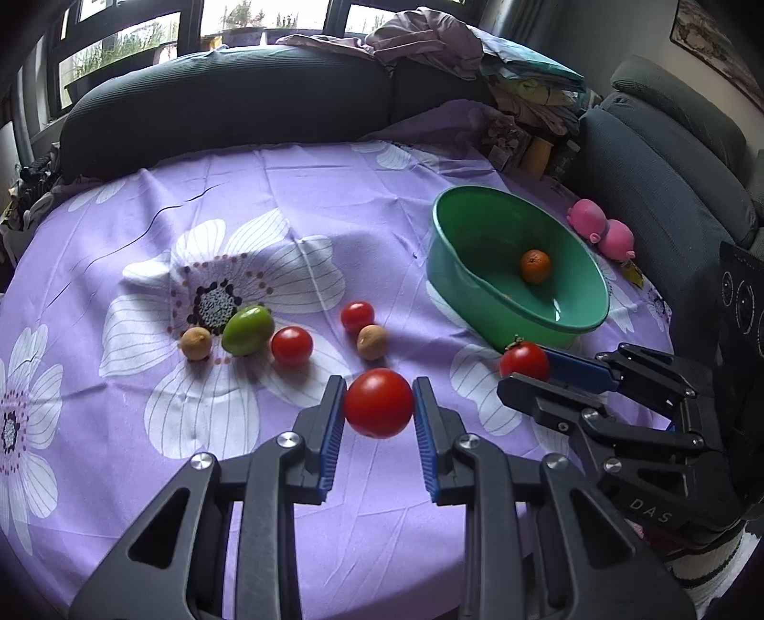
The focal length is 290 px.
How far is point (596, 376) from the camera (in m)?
0.12
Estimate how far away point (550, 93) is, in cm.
51.5
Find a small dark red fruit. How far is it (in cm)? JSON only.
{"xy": [356, 315], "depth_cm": 23.4}
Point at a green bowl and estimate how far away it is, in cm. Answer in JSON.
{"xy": [483, 227], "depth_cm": 34.9}
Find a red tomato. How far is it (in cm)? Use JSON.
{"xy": [377, 405], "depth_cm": 10.3}
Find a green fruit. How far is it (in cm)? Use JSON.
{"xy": [250, 328], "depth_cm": 20.2}
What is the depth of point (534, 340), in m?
0.21
